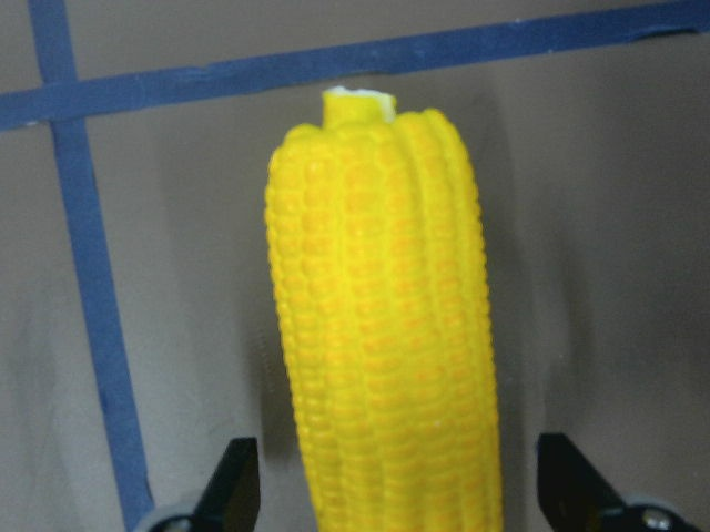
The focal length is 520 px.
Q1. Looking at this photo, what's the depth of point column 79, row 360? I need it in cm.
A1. Around 15.1 cm.

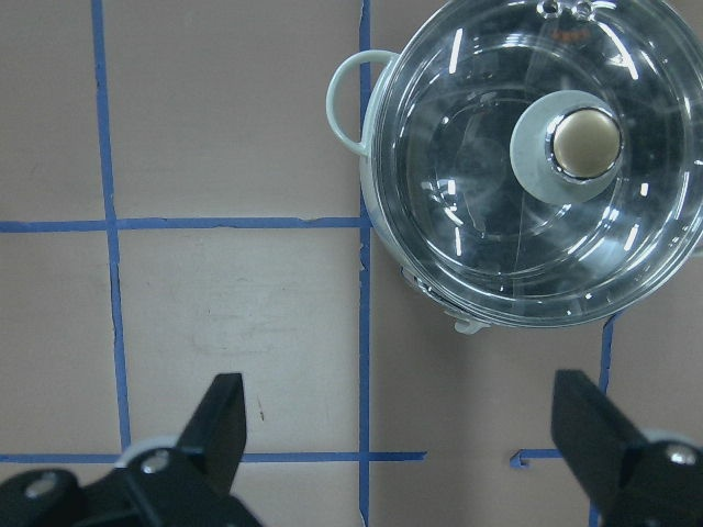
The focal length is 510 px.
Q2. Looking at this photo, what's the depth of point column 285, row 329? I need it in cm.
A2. Around 50.3 cm.

